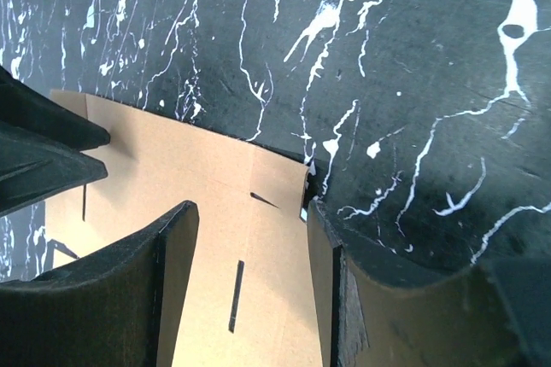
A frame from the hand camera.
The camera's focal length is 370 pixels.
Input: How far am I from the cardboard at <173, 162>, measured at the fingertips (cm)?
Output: 11.7 centimeters
